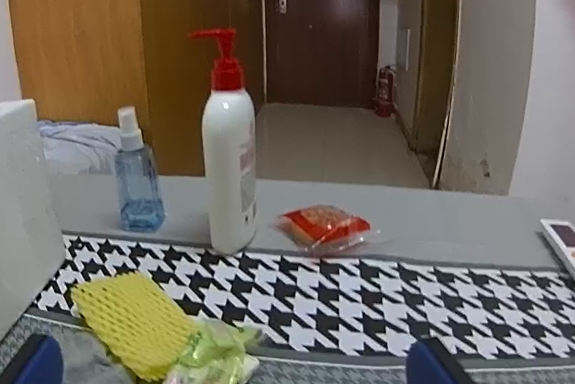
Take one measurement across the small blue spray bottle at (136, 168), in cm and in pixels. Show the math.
Actual size ~ 13.0 cm
Edge pixels: (130, 106), (144, 231)
Size in the image = sqrt((144 - 130)**2 + (231 - 106)**2) = 126 px
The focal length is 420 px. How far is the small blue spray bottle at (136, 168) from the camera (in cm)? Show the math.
Depth = focal length * actual size / size in the image = 420 * 13.0 / 126 = 43.3 cm
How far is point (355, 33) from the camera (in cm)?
335.9
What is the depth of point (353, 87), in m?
3.602
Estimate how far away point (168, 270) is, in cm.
37.1
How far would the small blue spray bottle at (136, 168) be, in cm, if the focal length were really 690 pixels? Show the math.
Depth = focal length * actual size / size in the image = 690 * 13.0 / 126 = 71.2 cm
